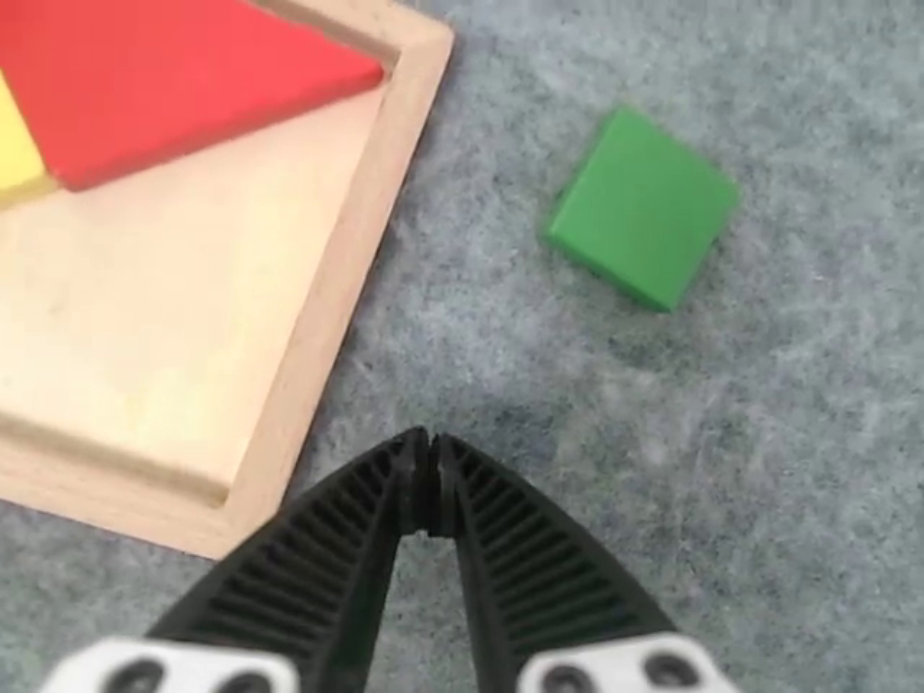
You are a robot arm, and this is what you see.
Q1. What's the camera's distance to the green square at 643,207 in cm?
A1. 15.2 centimetres

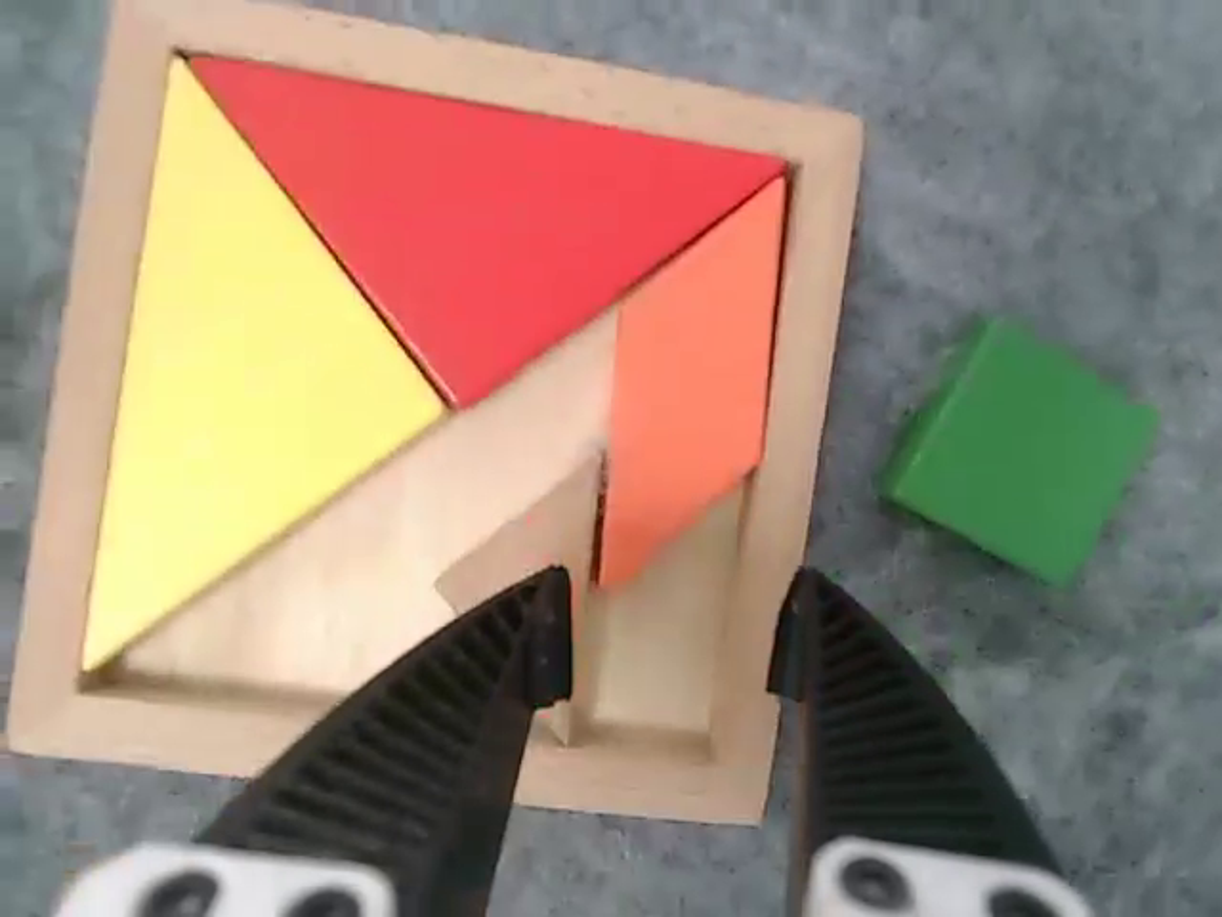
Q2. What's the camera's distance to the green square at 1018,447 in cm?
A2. 15.0 centimetres

